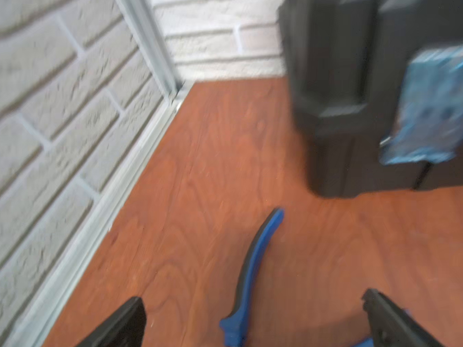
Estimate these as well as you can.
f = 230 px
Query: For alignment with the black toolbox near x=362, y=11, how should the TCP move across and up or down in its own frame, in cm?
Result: Go 4.8 cm to the right and 10.0 cm up.
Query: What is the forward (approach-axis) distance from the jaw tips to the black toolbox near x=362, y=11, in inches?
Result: Around 2.6 in to go.
